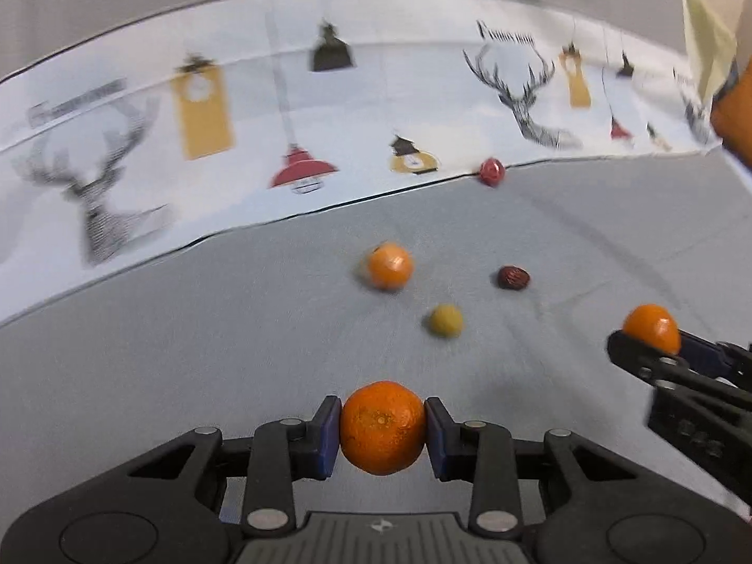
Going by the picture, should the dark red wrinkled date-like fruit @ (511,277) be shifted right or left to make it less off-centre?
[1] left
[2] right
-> 1
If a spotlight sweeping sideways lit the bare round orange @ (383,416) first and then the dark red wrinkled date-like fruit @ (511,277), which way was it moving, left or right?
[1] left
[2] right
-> 2
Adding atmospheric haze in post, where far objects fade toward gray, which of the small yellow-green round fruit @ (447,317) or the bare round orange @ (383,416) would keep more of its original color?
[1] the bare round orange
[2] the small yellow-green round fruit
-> 1
